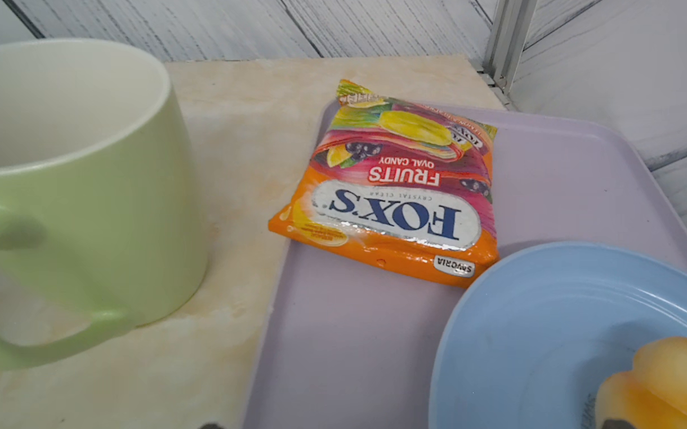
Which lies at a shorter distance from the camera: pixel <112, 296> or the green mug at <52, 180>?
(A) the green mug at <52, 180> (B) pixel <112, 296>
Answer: A
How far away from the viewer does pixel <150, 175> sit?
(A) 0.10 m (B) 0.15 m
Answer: B
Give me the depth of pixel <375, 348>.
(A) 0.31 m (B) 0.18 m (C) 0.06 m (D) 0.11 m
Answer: B
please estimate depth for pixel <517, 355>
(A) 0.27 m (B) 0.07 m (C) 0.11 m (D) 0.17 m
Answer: D
